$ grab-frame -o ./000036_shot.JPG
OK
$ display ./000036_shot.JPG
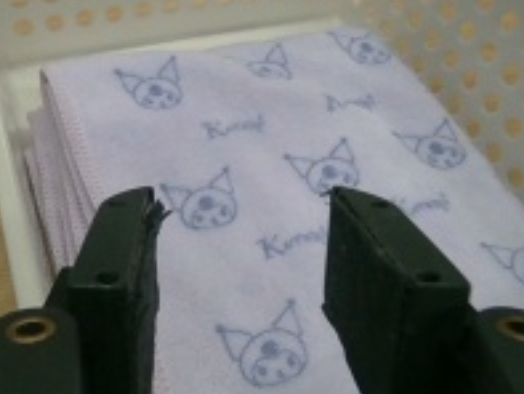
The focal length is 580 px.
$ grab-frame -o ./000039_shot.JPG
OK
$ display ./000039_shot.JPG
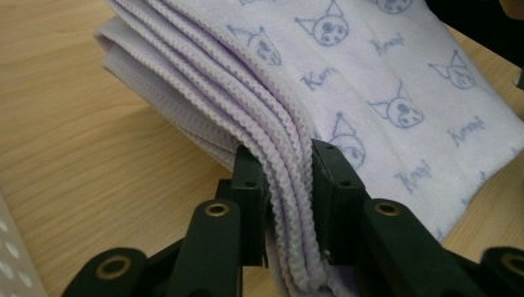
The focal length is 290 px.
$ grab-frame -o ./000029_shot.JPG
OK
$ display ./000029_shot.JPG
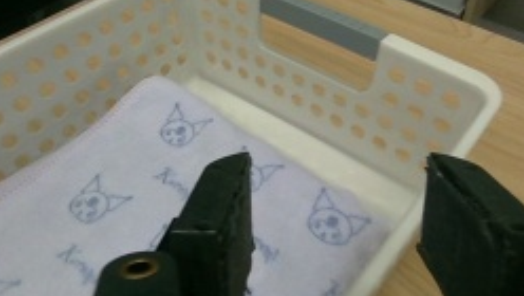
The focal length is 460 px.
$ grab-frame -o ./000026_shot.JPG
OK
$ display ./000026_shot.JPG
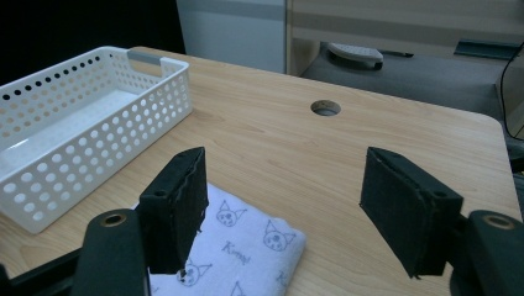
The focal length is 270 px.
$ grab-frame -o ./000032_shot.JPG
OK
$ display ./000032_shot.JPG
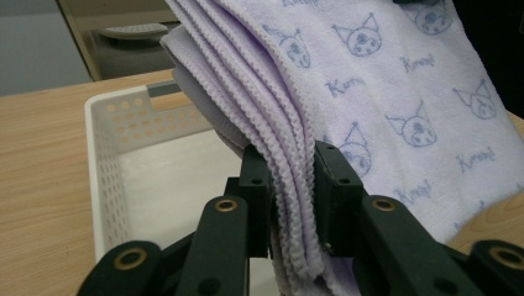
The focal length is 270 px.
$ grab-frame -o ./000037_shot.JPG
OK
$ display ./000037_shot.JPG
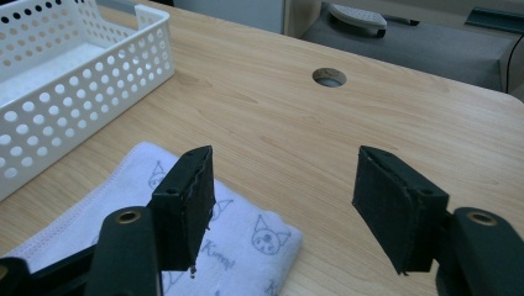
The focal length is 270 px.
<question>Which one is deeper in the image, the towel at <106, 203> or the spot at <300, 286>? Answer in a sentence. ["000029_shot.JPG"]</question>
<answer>Checking the spot at <300, 286> against the towel at <106, 203>, the farther from the camera turns out to be the towel at <106, 203>.</answer>
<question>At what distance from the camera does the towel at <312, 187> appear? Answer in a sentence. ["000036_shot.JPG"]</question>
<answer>From where the picture was taken, the towel at <312, 187> is about 230 millimeters away.</answer>
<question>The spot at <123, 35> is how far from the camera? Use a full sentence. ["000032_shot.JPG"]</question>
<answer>The distance between the camera and the spot at <123, 35> comes out to 1661 millimeters.</answer>
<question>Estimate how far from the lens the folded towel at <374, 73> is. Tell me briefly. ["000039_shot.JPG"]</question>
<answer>The depth of the folded towel at <374, 73> is 146 millimeters.</answer>
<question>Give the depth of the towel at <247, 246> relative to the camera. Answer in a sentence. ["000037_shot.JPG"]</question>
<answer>Relative to the camera, the towel at <247, 246> sits at a depth of 193 millimeters.</answer>
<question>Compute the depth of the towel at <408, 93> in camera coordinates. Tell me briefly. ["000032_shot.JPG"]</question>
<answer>The depth of the towel at <408, 93> is 147 millimeters.</answer>
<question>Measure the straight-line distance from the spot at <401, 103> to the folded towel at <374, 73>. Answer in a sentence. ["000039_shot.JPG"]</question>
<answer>The actual distance between the spot at <401, 103> and the folded towel at <374, 73> is close to 20 millimeters.</answer>
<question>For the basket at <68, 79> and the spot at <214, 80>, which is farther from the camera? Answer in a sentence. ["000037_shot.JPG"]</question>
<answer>Of the basket at <68, 79> and the spot at <214, 80>, the more distant from the viewpoint is the spot at <214, 80>.</answer>
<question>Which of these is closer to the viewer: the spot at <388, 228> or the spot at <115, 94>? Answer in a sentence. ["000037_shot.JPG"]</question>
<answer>Out of the spot at <388, 228> and the spot at <115, 94>, closest to the camera is the spot at <388, 228>.</answer>
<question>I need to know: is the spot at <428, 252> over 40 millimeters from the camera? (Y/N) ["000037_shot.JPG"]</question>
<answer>Y.</answer>
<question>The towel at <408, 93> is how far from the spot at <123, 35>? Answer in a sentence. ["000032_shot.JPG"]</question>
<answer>The distance of the spot at <123, 35> from the towel at <408, 93> is about 1911 millimeters.</answer>
